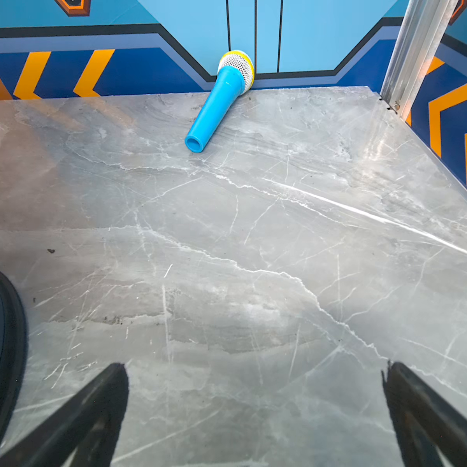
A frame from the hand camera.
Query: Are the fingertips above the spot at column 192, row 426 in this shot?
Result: yes
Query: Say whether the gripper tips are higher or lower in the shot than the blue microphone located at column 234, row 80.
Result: lower
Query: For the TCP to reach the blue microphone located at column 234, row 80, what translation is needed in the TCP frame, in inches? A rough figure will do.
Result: left by 1 inch, then up by 4 inches, then forward by 13 inches
